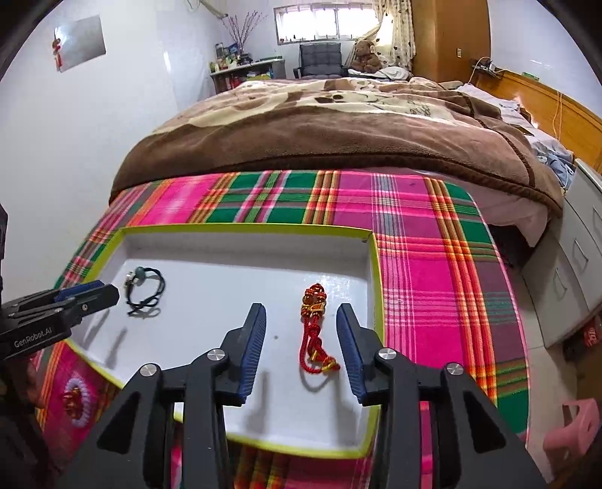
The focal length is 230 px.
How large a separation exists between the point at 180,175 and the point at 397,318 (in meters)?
0.692

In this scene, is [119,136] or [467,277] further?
[119,136]

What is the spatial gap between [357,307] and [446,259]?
0.100 m

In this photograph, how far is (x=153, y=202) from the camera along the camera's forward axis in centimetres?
31.1

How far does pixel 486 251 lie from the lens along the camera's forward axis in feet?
0.590

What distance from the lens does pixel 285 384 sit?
132 mm

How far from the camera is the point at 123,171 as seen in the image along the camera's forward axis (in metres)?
0.643

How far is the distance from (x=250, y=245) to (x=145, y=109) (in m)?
1.886

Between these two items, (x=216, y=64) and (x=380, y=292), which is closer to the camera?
(x=380, y=292)

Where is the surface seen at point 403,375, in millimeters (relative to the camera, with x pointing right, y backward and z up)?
(36, -65, -42)

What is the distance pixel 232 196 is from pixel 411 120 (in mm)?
667

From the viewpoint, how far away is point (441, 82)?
126.8 cm

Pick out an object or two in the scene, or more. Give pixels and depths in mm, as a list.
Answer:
- plaid cloth (433, 241): 198 mm
- red knotted charm (314, 327): 149 mm
- brown blanket (320, 128): 572 mm

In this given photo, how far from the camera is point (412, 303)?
0.528ft

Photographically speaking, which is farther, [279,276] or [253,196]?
[253,196]

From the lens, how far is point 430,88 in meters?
0.862

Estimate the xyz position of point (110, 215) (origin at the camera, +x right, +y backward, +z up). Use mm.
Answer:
(-335, -305, 66)

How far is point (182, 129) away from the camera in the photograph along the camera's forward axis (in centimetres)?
66.2
